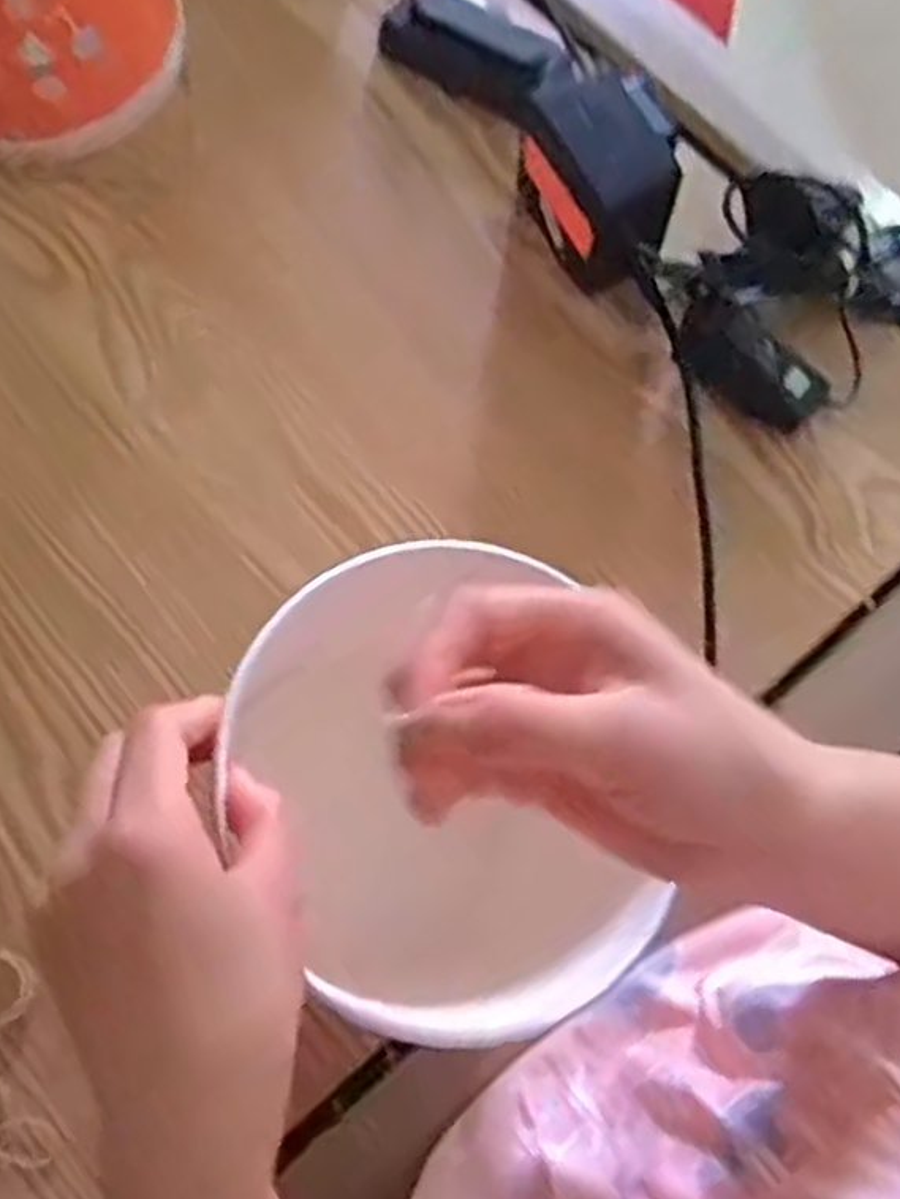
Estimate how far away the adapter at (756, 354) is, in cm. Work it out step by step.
Opposite edges: (688, 302), (808, 421)
Real size: about 8.4 cm
Size in pixels = sqrt((808 - 688)^2 + (421 - 302)^2) = 169 px
Focal length: about 1080 px
Distance = focal length * real size / size in pixels = 1080 * 8.4 / 169 = 53.7 cm
